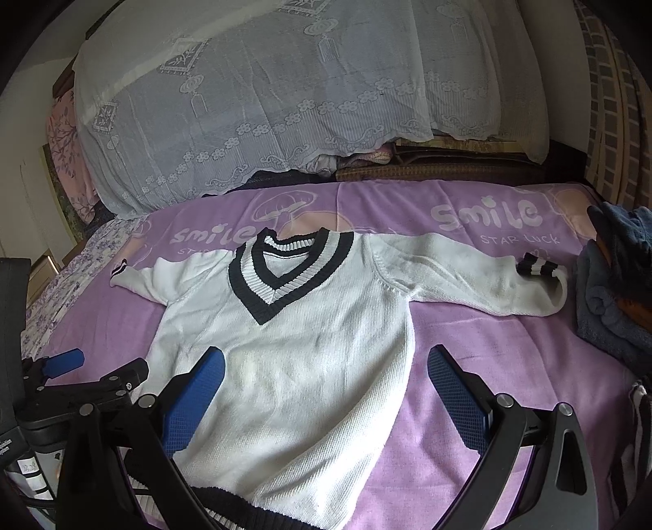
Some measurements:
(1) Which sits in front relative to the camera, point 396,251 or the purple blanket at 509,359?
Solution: The purple blanket at 509,359.
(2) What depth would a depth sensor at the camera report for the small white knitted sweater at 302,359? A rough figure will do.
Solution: 23 centimeters.
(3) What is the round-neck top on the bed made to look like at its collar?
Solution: It has a V-neck, not a round neck.
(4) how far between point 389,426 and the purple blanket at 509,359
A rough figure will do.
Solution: 14 centimeters.
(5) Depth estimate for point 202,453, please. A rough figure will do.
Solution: 16 centimeters.
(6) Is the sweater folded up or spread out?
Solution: Spread out flat.
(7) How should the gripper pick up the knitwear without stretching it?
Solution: Grip a thick fold of the fabric gently and lift slowly, without tugging on the knit.
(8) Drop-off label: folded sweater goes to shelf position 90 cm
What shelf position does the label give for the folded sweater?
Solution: The label gives a shelf position of 90 cm.
